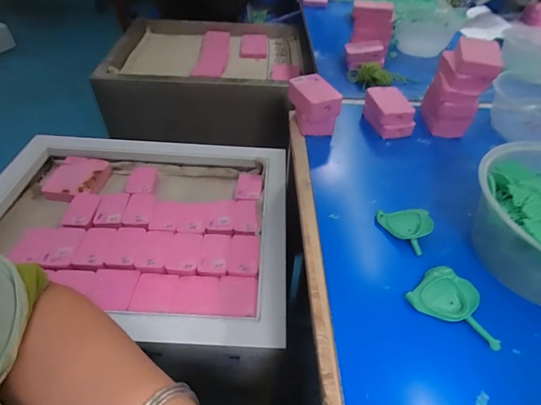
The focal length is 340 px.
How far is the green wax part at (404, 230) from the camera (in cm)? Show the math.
Edge pixels: (375, 220), (432, 220)
Actual span ≈ 5.8 cm
Span in pixels = 432 − 375 = 57 px
Distance from the camera = focal length × actual span ÷ span in pixels = 340 × 5.8 ÷ 57 = 34.6 cm
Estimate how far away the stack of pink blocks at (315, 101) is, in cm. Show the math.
Edge pixels: (314, 73), (314, 136)
Actual span ≈ 8.5 cm
Span in pixels = 136 − 73 = 63 px
Distance from the camera = focal length × actual span ÷ span in pixels = 340 × 8.5 ÷ 63 = 45.9 cm
